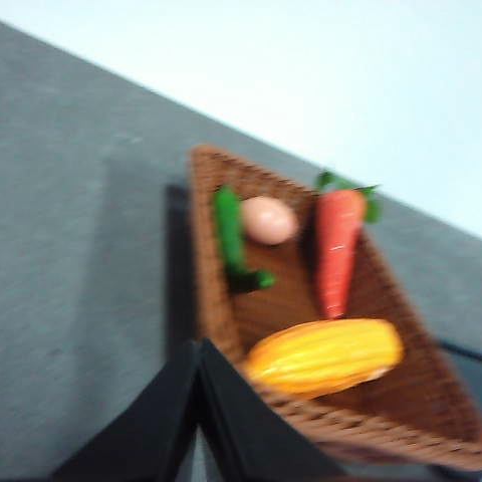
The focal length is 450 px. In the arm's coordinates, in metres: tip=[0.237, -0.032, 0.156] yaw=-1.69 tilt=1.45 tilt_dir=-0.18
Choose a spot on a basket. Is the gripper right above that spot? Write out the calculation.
Basket: at (433, 403)
Where the gripper would land: below the image
Error right in the image ≈ 0.211 m
Error up in the image ≈ 0.126 m
Image right, in the arm's axes = (cos(yaw), sin(yaw)) = (cos(-1.69), sin(-1.69)) = (-0.119, -0.993)
Image up, in the arm's axes = (-sin(yaw), cos(yaw)) = (0.993, -0.119)
Move = error right × image right + error up × image up = 0.211 × (-0.119, -0.993) + 0.126 × (0.993, -0.119) = (0.100, -0.225) m
Target = tip + move = (0.237, -0.032) + (0.100, -0.225) = (0.337, -0.257) m
Length of the move = √(0.100² + (-0.225)²) = 0.246 m
Lined up (within 0.02 m)? 0.246 ≥ 0.02, so no
